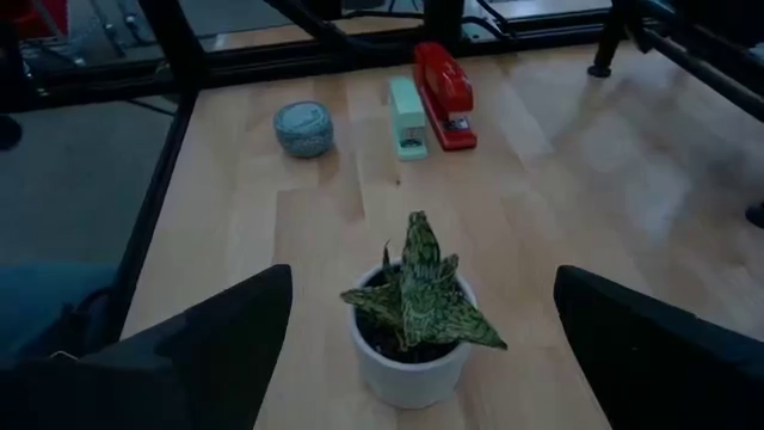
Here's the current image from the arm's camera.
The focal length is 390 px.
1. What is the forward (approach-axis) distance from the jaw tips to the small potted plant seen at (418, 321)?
around 2.9 inches
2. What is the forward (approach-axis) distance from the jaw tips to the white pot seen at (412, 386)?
around 3.0 inches
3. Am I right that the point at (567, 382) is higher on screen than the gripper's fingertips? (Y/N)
N
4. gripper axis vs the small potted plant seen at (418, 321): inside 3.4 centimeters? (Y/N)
N
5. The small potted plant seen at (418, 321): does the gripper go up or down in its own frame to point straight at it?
down
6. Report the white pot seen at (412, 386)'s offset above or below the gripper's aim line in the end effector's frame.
down 4.5 inches
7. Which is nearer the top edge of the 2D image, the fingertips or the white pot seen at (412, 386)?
the fingertips
